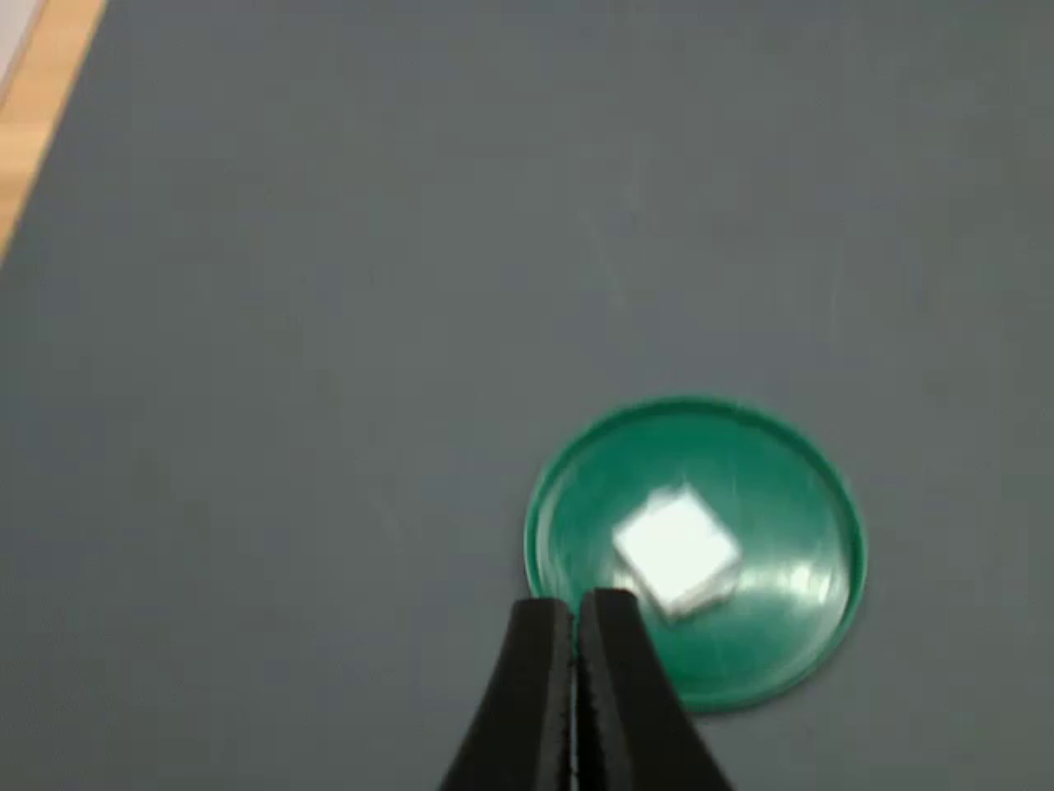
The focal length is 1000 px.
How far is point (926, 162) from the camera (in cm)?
31.4
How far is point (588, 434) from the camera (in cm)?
27.8
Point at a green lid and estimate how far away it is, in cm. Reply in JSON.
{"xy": [748, 646], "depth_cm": 24.5}
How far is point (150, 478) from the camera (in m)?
0.30
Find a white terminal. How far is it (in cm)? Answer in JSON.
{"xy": [676, 544], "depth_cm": 25.7}
